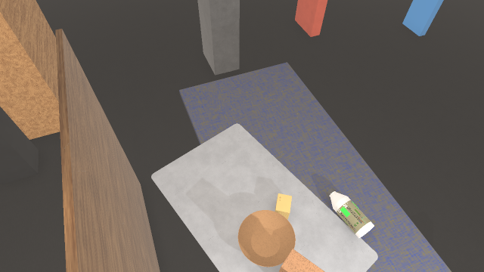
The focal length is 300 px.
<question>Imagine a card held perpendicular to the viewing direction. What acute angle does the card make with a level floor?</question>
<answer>39°</answer>
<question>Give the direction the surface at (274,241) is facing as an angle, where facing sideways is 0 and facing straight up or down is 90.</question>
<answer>90°</answer>
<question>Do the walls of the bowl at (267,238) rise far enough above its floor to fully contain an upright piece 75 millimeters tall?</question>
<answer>no</answer>
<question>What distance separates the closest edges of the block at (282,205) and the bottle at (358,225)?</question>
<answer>124 millimeters</answer>
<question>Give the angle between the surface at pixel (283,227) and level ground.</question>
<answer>46°</answer>
